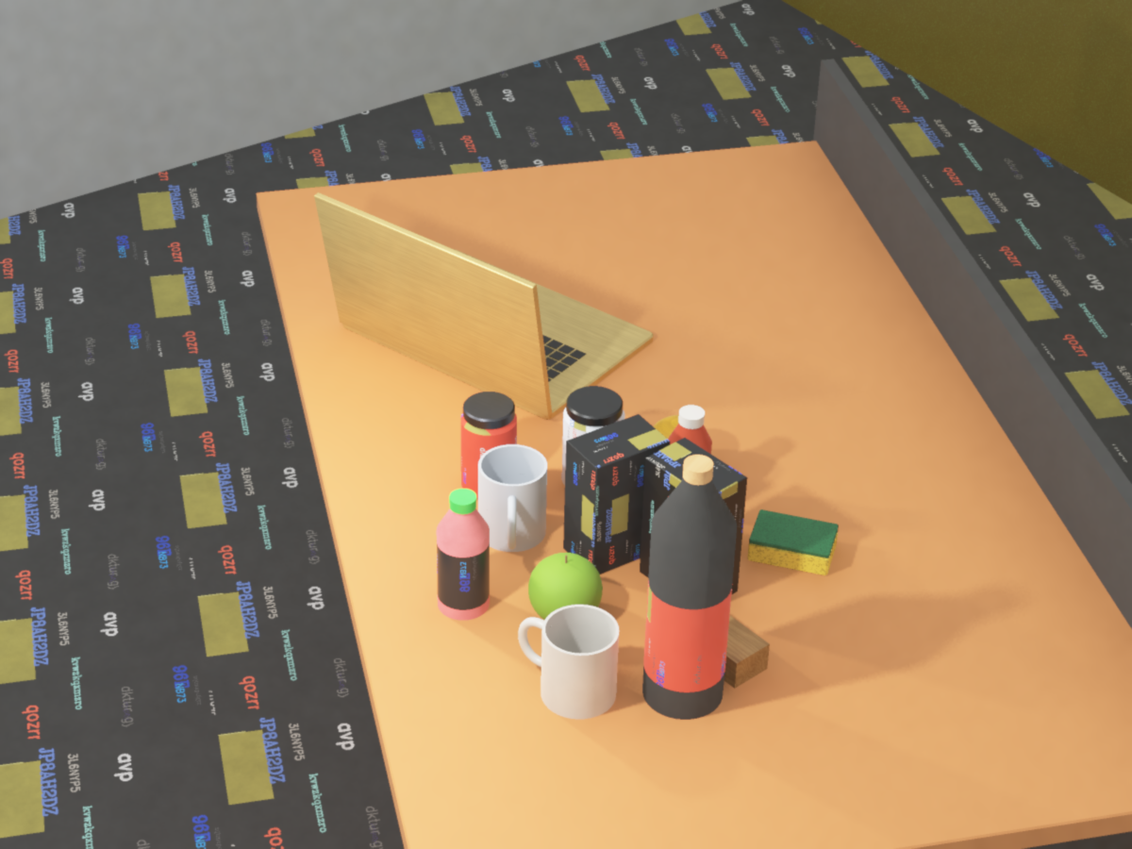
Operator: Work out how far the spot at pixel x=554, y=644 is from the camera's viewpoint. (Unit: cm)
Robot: 247 cm
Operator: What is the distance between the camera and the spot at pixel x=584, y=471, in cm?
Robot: 257 cm
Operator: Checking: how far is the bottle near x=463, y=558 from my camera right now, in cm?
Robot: 252 cm
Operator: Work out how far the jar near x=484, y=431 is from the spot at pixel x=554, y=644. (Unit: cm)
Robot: 33 cm
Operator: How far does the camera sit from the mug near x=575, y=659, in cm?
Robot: 239 cm
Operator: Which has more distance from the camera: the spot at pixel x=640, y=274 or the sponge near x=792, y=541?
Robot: the spot at pixel x=640, y=274
